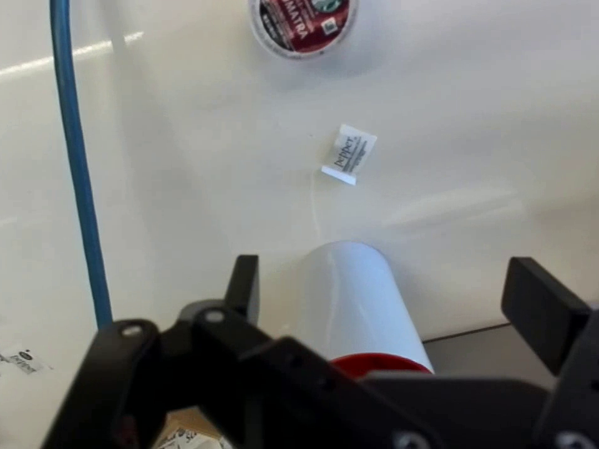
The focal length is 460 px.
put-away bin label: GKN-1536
Operator: Looking at this photo, what's the depth of the coffee pod @ x=303, y=21? (Unit: inches) Roughly is fine. Tell me briefly.
Robot: Depth: 8in.
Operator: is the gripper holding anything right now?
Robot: no, its black jaws are open and there's nothing gripped between them.
Operator: From the camera, how far is point x=328, y=37? (Unit: inches) Roughly is fine. Tell me briefly.
Robot: I'd say 8in.
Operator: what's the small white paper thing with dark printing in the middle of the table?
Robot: a pepper packet
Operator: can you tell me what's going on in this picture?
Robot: an open black gripper is over a shiny white surface with a white cup that's red inside lying on its side, a small pepper packet, a coffee pod and a blue cable.
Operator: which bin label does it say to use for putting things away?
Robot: GKN-1536
